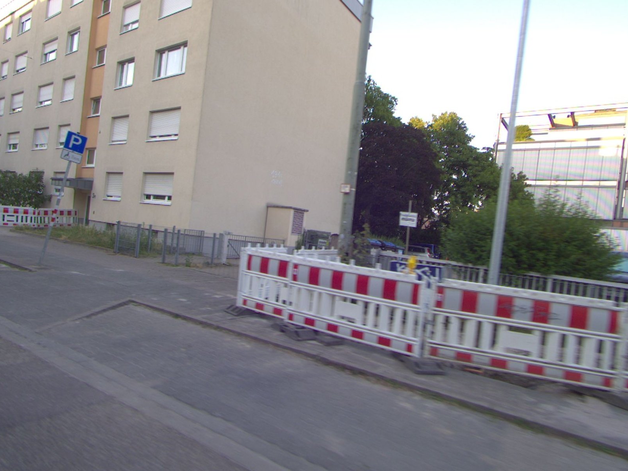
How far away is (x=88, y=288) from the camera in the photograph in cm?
765

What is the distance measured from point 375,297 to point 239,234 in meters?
14.1

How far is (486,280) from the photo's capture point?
28.2 feet

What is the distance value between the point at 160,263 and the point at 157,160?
7084 millimetres

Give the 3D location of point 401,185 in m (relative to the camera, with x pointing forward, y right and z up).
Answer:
(25.20, 5.76, 3.17)

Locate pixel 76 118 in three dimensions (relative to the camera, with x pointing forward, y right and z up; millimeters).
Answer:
(22990, -13645, 6470)

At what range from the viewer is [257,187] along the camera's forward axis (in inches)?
752

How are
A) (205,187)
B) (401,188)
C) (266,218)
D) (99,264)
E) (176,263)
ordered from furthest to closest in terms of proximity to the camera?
1. (401,188)
2. (266,218)
3. (205,187)
4. (176,263)
5. (99,264)

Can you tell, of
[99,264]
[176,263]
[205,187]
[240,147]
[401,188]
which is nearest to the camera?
[99,264]

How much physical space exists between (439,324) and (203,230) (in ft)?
38.6

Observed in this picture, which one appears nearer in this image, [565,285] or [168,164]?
[565,285]

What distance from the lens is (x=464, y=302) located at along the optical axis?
4592mm

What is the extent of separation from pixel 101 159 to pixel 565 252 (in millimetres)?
21360

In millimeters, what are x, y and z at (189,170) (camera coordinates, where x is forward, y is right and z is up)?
(16487, -5207, 2622)

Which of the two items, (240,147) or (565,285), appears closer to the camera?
(565,285)

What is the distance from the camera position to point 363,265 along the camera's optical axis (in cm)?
870

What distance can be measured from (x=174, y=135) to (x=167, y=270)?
27.0 feet

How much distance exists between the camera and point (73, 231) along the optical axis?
61.7ft

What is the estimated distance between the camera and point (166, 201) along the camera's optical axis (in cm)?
1753

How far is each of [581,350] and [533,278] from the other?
318 centimetres

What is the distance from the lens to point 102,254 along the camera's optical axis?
13.8 metres

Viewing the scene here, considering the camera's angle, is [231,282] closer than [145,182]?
Yes

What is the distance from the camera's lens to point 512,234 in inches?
332
